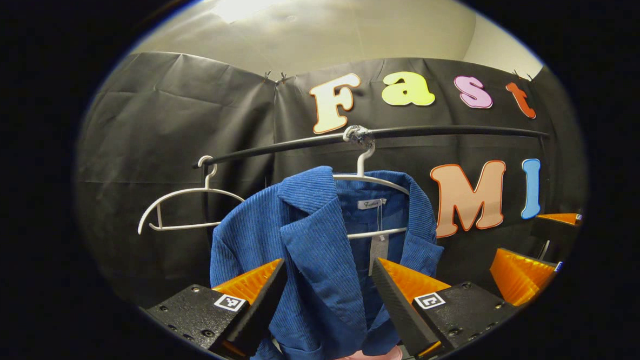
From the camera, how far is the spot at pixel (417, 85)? 18.4 inches.
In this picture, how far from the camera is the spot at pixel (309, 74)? 28.4 inches.
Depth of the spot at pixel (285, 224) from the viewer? 6.0 inches.
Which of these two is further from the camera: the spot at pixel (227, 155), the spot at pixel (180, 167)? The spot at pixel (180, 167).
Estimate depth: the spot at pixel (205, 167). 11.9 inches.
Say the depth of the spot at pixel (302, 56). 31.4 inches.
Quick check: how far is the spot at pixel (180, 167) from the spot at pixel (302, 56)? 37.8 inches.
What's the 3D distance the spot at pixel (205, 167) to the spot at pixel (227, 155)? 3.1 inches.
